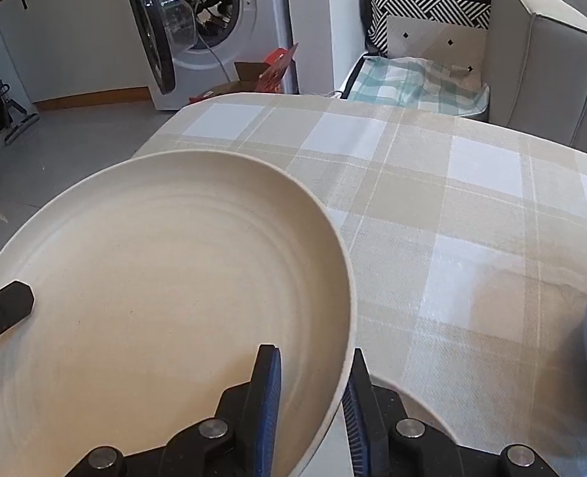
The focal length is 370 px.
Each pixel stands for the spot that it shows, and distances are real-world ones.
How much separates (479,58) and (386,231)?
1441 mm

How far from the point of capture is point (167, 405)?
130 millimetres

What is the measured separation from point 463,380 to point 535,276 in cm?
10.8

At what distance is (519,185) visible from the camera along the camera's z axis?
298mm

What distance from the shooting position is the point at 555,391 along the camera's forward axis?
0.573ft

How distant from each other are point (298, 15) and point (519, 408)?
44.25 inches

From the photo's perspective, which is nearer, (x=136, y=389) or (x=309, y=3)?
(x=136, y=389)

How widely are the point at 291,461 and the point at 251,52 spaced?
1195 mm

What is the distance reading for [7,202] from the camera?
1225 mm

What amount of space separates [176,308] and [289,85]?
3.809 ft

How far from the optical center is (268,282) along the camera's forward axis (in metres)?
0.149

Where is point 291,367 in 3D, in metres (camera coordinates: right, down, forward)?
(-0.001, 0.047, 0.128)

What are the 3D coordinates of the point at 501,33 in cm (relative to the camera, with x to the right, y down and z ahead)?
(63.5, -66.2, 87.9)

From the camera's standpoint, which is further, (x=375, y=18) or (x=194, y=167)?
(x=375, y=18)

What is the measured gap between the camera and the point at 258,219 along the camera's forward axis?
0.162 m

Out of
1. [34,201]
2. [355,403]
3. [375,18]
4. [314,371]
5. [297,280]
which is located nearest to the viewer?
[355,403]

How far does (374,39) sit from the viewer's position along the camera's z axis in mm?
1386

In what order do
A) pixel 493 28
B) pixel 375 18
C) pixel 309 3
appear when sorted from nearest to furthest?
pixel 309 3
pixel 493 28
pixel 375 18

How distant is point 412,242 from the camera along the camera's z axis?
268mm

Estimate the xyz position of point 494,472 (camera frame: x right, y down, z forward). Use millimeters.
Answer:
(44, 51, 59)

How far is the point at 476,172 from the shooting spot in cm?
31.4

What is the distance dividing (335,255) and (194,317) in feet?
0.216

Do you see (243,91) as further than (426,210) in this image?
Yes
